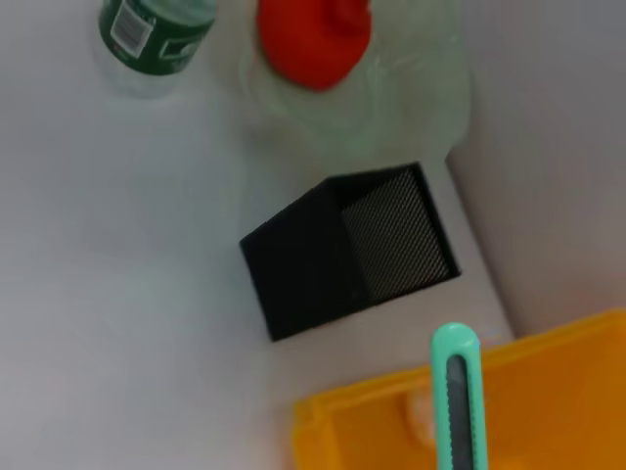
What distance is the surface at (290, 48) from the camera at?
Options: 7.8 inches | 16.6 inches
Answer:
16.6 inches
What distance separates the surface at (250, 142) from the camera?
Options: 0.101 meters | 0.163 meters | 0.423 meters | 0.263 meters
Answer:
0.423 meters
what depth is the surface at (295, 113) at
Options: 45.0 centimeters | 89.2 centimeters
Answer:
45.0 centimeters
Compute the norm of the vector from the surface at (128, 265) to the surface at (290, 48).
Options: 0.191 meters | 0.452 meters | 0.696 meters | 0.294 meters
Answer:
0.191 meters
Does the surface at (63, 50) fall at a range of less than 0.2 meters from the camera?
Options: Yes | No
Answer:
No
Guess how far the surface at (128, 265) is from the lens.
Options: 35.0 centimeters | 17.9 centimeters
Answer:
35.0 centimeters
